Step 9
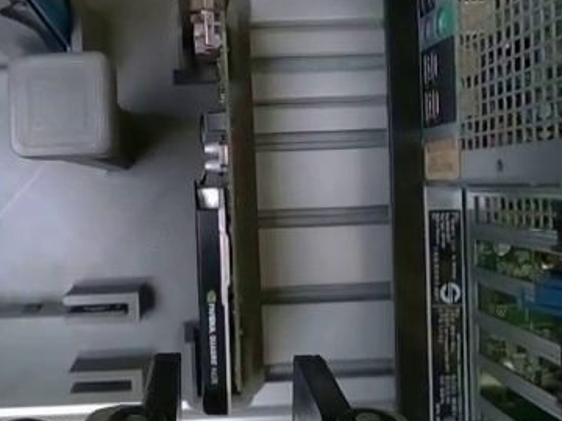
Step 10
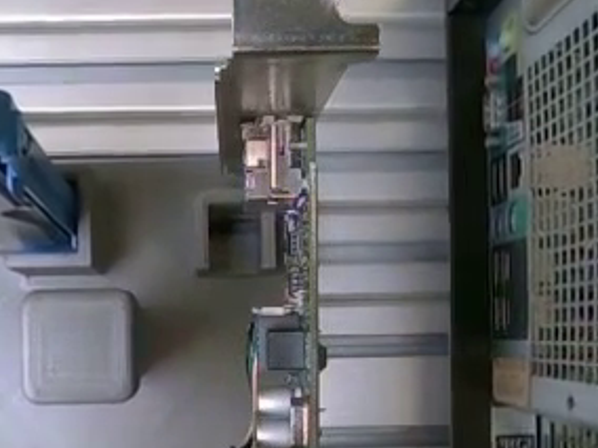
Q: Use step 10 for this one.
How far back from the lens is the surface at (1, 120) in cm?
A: 19.4 centimetres.
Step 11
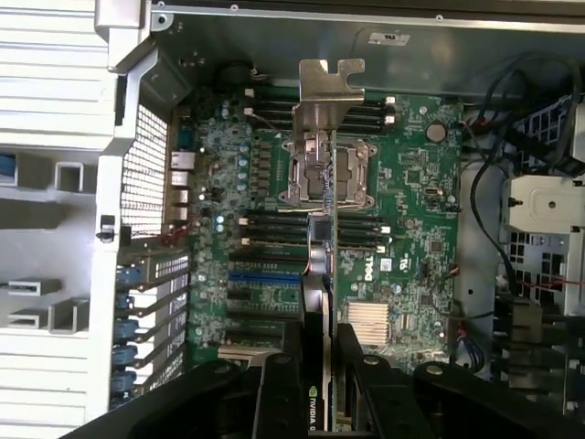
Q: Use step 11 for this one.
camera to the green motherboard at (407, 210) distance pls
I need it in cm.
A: It's roughly 38.8 centimetres from the lens.
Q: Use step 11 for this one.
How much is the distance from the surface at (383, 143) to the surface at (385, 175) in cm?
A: It comes to 3.4 centimetres.
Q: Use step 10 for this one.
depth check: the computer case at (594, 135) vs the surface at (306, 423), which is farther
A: Probably the computer case at (594, 135).
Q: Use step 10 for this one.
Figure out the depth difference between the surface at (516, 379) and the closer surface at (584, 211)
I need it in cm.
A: 4.9 centimetres farther.
